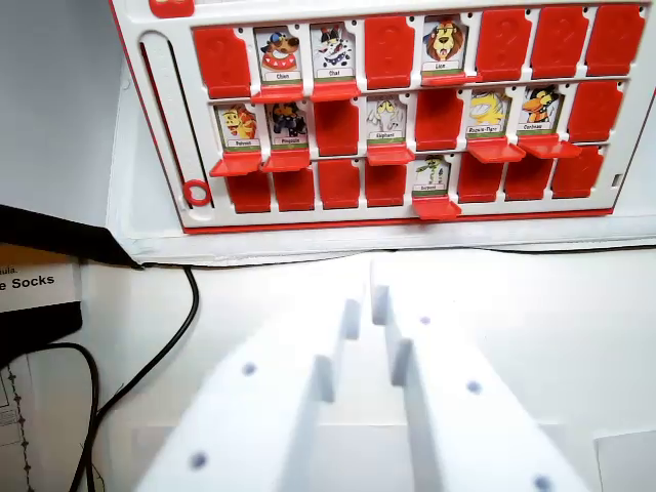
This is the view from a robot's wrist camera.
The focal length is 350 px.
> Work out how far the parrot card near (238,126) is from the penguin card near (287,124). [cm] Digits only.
3.4
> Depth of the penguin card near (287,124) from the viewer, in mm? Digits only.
231
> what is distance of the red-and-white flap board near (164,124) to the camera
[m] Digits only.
0.231
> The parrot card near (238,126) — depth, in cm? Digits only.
23.7
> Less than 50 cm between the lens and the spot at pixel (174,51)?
yep
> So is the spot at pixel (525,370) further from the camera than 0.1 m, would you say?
yep
